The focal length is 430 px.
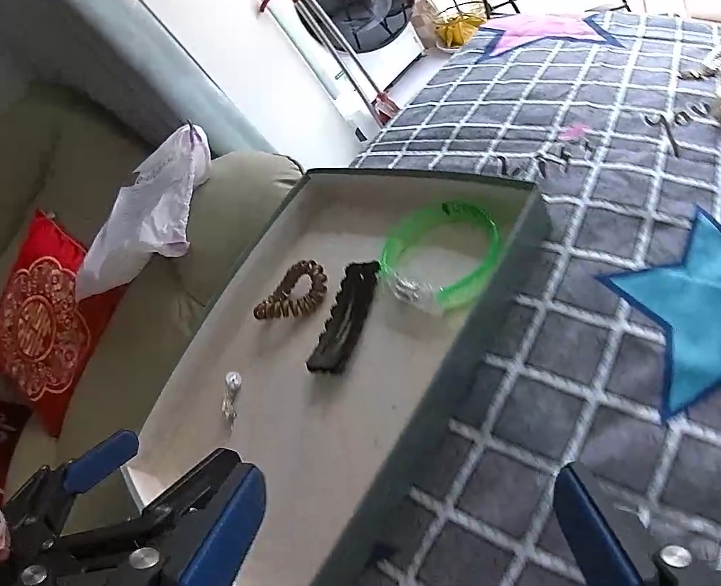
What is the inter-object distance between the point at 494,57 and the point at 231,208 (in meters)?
0.397

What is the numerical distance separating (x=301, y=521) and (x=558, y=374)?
0.157 metres

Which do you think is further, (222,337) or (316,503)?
(222,337)

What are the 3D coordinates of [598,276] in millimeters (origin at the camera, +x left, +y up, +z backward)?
(-126, 12, -206)

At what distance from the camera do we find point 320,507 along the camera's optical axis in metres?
0.211

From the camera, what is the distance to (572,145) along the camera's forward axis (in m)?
0.272

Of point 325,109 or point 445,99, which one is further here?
point 325,109

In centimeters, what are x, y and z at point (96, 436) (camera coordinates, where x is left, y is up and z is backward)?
(45.9, -22.2, -60.6)

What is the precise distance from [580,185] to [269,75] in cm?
100.7

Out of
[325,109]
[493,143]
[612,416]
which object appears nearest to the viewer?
[612,416]

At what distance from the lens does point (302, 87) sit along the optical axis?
1114mm

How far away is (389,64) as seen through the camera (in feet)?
5.510

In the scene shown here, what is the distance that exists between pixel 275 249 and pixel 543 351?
0.230 meters

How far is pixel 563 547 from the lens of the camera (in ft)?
0.466

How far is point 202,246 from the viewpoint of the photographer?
587 mm

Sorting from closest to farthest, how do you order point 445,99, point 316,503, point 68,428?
point 316,503 → point 445,99 → point 68,428

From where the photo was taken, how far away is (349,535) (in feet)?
0.535

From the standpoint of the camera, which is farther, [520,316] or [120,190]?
[120,190]

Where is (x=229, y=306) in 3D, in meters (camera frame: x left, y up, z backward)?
(0.104, -0.008, -0.334)

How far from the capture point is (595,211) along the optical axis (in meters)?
0.229

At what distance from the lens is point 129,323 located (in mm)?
690

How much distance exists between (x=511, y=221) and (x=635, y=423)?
0.134m

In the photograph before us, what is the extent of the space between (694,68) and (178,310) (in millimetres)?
685
